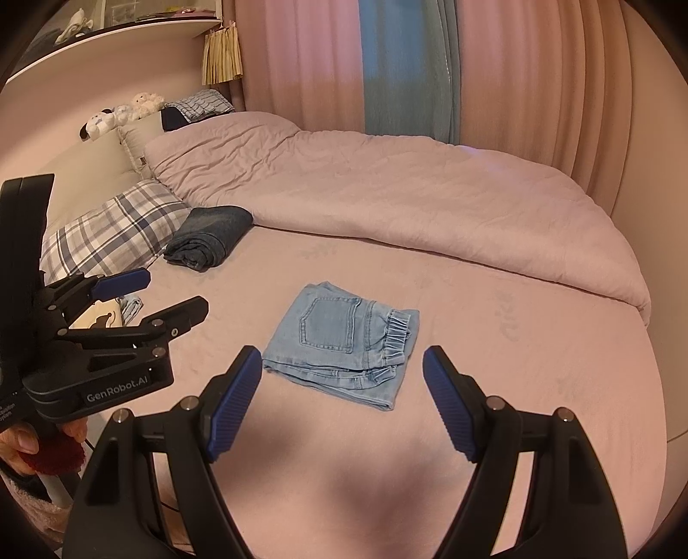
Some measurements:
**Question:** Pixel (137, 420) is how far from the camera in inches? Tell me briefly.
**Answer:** Roughly 2.5 in.

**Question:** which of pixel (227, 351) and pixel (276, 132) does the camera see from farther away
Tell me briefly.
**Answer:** Pixel (276, 132) is deeper.

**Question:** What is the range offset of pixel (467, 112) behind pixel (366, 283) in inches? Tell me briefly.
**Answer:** Something like 15.3 in.

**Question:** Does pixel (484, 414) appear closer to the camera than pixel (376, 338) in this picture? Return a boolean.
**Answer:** true

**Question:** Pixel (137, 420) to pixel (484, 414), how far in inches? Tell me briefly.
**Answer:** 5.0 in

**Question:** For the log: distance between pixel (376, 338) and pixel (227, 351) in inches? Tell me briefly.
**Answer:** About 10.5 in apart.

